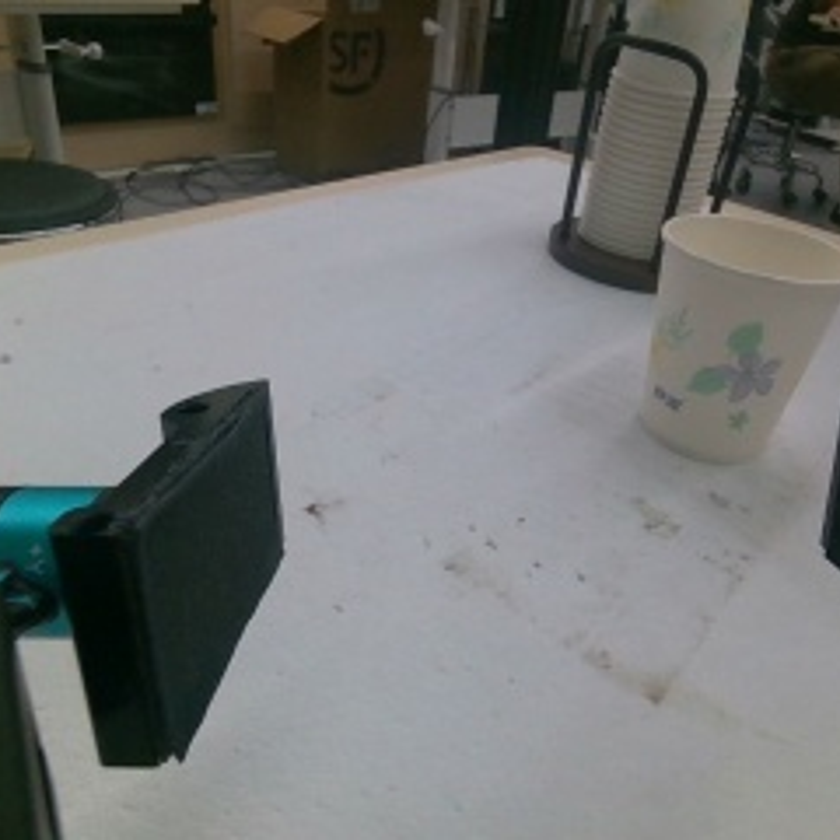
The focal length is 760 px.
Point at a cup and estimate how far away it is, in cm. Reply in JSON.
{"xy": [757, 278], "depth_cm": 25.5}
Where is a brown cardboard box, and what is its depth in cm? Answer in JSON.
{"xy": [355, 50], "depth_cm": 244.5}
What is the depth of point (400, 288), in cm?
40.8
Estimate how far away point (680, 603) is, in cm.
23.2
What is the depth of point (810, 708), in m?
0.20
